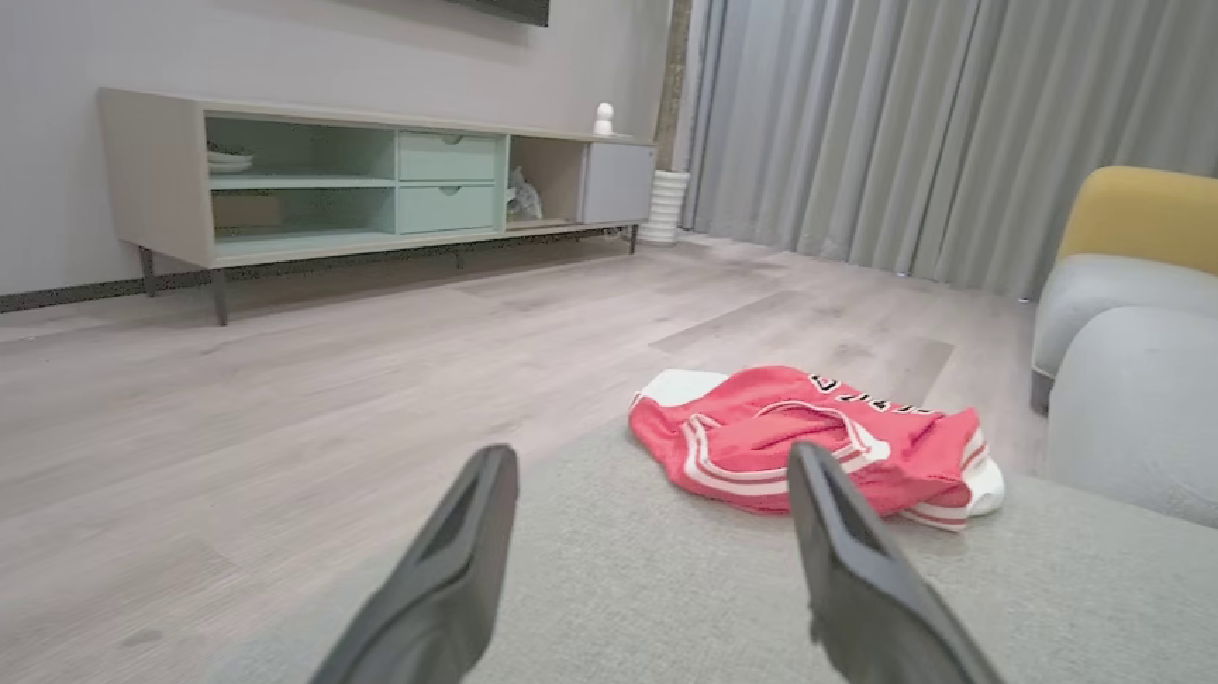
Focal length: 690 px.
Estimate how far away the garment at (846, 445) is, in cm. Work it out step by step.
Real size ≈ 23.7 cm
Opposite edges: (631, 425), (990, 459)
Size in the image = √((990 − 631)² + (459 − 425)²) = 361 px
Distance = focal length × real size / size in the image = 690 × 23.7 / 361 = 45.3 cm
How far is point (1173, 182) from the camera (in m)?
2.387
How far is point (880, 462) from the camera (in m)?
0.384
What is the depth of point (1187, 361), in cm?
97.3
